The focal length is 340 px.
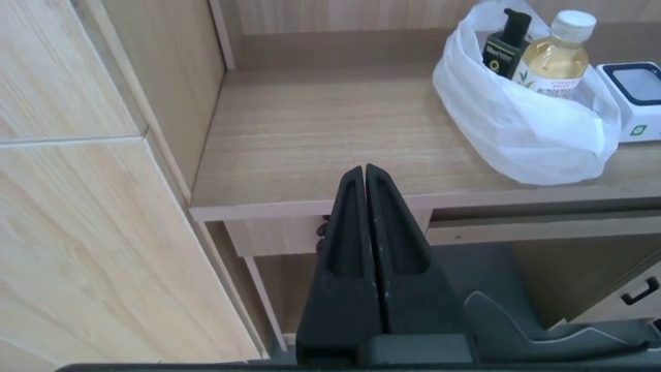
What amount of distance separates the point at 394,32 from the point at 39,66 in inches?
25.44

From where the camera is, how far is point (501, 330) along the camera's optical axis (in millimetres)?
1065

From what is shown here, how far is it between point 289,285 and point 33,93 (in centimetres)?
79.4

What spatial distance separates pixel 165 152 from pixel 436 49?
1.840 ft

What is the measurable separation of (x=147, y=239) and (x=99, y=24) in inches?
11.37

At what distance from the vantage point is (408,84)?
604 millimetres

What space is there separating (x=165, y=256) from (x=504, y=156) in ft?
1.62

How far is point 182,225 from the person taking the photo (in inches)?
17.77

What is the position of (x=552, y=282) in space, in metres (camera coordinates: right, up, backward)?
(0.674, -0.266, -1.012)

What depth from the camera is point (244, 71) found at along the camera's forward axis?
0.63m

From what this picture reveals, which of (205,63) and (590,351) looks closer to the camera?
(205,63)

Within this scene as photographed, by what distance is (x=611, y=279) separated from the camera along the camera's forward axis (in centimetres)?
80.7

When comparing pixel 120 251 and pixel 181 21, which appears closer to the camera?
pixel 181 21

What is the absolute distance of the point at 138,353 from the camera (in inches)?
31.16

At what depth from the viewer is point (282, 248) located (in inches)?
21.10

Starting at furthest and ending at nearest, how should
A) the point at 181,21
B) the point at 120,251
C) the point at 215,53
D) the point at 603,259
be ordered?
the point at 603,259 → the point at 215,53 → the point at 120,251 → the point at 181,21

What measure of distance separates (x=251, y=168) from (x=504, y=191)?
1.136 ft

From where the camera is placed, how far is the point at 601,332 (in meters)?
1.06

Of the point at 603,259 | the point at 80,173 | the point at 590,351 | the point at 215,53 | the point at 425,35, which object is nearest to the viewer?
the point at 80,173

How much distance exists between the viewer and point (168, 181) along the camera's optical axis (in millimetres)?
394

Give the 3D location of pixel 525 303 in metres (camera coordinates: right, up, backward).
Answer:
(0.654, -0.362, -1.117)

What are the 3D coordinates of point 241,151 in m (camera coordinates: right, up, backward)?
(-0.128, 0.062, -0.492)

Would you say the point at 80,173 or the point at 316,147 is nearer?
the point at 80,173
